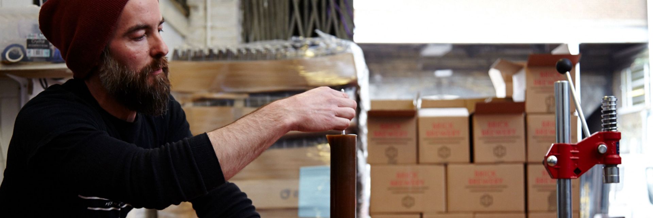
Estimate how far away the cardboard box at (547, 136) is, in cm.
301.4
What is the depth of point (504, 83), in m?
3.217
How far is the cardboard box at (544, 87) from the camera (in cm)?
298.6
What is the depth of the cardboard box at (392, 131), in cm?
307.6
